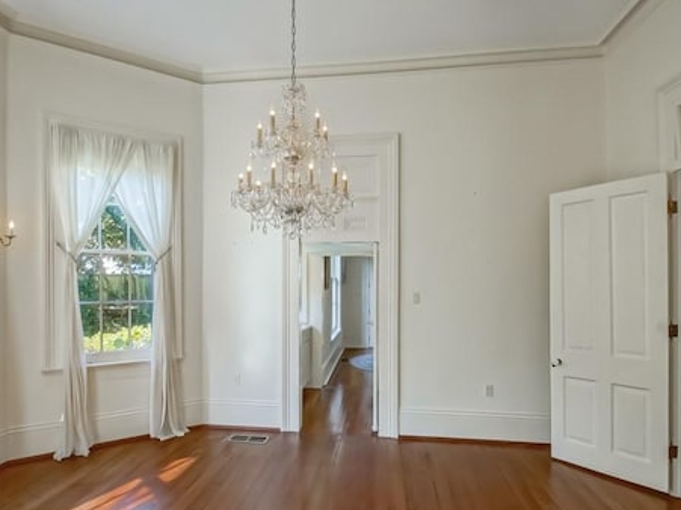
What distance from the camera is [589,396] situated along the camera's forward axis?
348 centimetres

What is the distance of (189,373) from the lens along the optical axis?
13.8 feet

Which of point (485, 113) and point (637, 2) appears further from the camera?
point (485, 113)

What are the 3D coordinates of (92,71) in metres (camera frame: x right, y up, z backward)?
(-2.27, 1.66, -3.83)

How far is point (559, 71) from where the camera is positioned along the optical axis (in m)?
4.14

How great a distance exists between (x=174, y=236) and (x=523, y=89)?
142 inches

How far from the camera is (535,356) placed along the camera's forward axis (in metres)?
4.04

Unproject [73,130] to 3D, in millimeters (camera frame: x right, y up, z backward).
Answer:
(-2360, 1090, -3671)

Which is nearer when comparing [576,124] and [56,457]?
[56,457]

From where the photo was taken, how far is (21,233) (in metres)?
3.46

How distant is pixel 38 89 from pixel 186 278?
2.05 metres

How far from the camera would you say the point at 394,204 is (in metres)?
4.19

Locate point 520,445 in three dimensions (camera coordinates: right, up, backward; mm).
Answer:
(1635, -1762, -3948)

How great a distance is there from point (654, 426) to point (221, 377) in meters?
3.65

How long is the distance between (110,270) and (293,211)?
2.26m

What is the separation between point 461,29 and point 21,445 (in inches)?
202

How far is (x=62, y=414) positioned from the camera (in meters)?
3.51

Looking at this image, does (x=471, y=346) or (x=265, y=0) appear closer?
(x=265, y=0)

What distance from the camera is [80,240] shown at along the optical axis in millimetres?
3646

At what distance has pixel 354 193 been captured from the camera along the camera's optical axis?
4.27 meters

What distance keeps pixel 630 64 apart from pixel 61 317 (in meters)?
5.25
